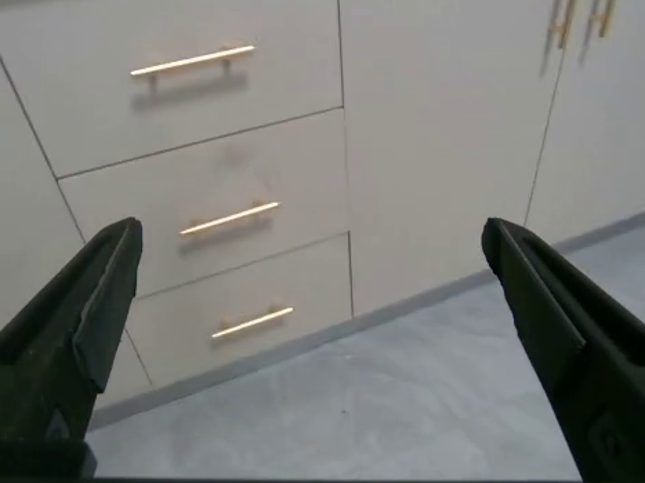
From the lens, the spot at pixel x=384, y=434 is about 79.4 cm away.
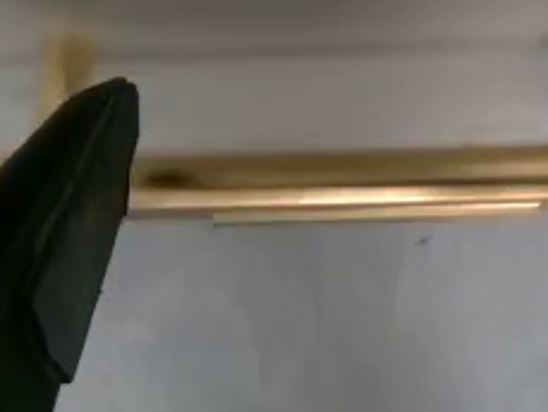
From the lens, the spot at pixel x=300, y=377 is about 55.4 cm away.
